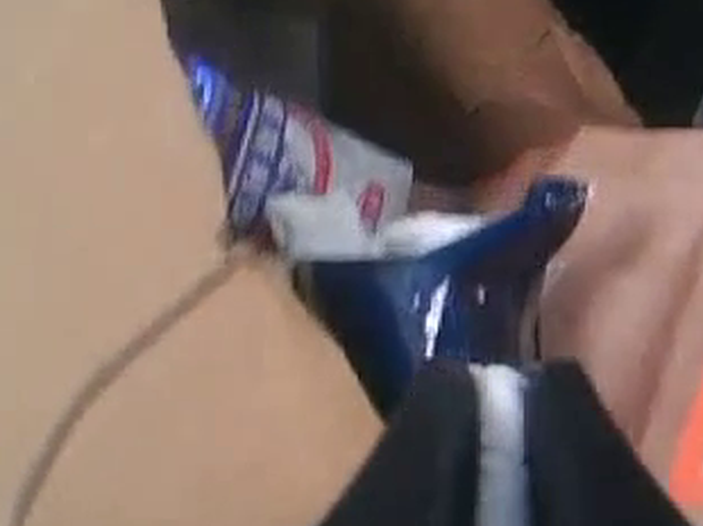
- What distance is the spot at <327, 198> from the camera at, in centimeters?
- About 27.4 centimeters from the camera.
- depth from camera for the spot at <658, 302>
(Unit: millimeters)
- About 262 millimeters.
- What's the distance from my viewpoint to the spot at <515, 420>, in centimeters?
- I'd say 10.1 centimeters.
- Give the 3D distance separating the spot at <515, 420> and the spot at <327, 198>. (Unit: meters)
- Roughly 0.176 meters.
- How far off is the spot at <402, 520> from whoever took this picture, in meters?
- Approximately 0.087 meters.
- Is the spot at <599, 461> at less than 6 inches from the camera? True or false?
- true
